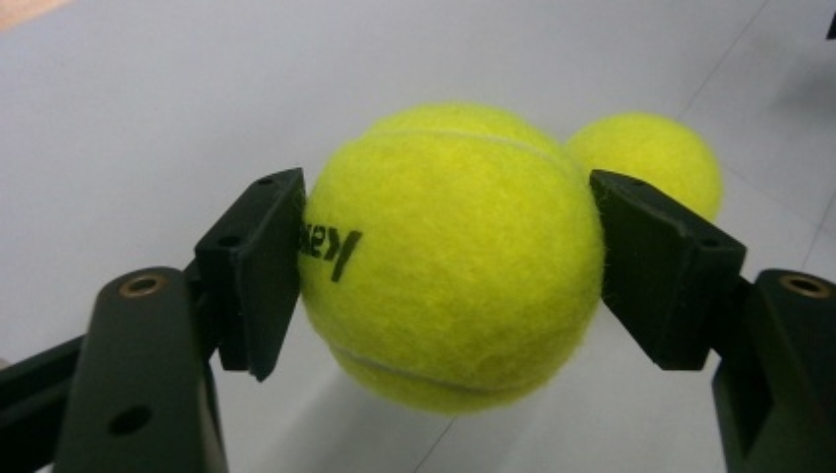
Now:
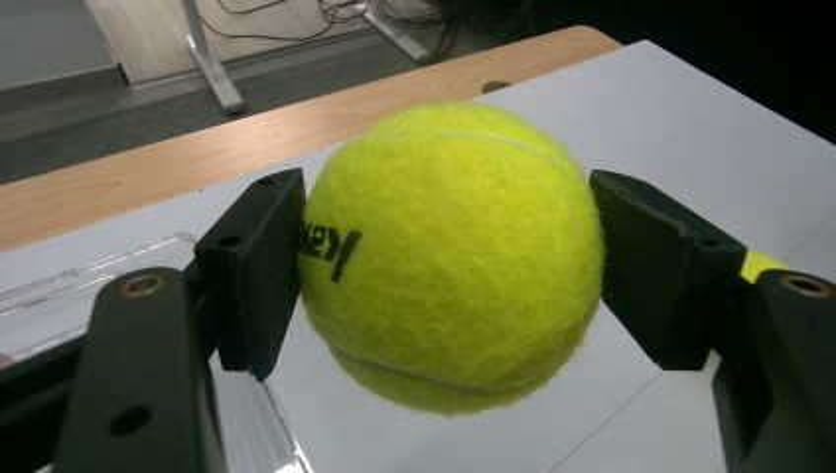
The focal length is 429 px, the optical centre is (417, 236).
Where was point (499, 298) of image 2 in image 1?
moved
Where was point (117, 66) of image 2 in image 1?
out of view
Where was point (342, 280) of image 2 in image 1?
moved
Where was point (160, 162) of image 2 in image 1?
out of view
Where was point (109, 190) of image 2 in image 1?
out of view
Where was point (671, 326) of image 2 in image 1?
on the gripper
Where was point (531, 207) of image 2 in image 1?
moved
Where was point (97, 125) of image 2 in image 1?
out of view
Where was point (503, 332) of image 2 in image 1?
moved
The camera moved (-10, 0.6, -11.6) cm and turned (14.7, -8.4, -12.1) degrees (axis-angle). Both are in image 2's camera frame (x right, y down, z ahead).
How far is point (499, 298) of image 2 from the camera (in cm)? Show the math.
In image 1: it moved, so can't triangulate
Estimated depth ≈ 8.0 cm
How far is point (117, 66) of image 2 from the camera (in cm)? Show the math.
In image 1: out of view, so can't triangulate
Estimated depth ≈ 150.4 cm
